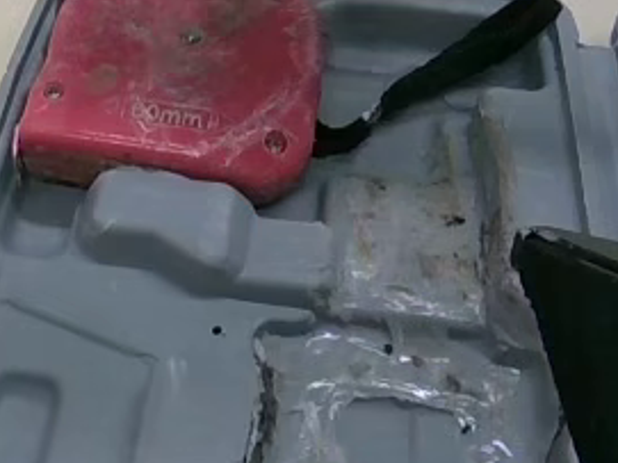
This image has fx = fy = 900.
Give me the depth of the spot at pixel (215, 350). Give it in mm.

Relative to the camera, the spot at pixel (215, 350) sits at a depth of 165 mm.

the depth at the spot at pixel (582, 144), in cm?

The estimated depth of the spot at pixel (582, 144) from the camera is 19 cm.

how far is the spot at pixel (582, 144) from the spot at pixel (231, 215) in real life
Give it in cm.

Straight-line distance, the spot at pixel (231, 215) to the spot at pixel (582, 144): 7 cm.

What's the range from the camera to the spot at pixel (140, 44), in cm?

The z-distance from the camera to the spot at pixel (140, 44) is 19 cm.

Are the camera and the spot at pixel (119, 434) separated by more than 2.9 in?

Yes.

